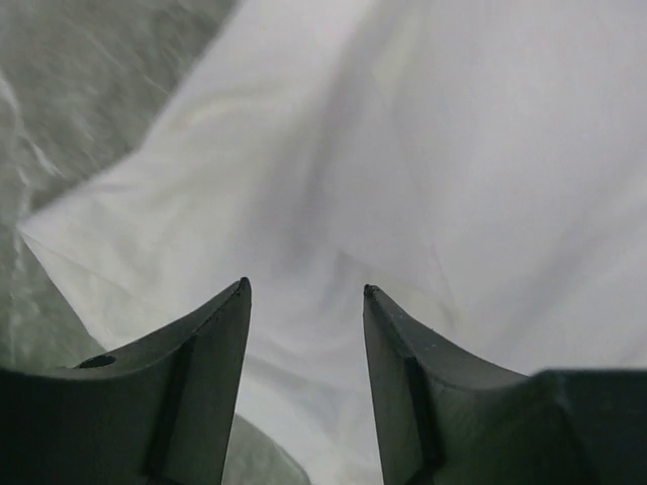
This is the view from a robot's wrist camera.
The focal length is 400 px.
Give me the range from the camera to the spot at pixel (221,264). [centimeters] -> 24.5
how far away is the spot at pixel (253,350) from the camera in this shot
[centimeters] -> 25.5
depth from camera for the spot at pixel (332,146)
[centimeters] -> 23.8
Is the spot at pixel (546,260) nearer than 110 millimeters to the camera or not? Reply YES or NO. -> NO
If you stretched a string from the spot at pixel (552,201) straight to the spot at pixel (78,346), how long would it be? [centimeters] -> 31.6
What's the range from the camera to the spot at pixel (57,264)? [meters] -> 0.239
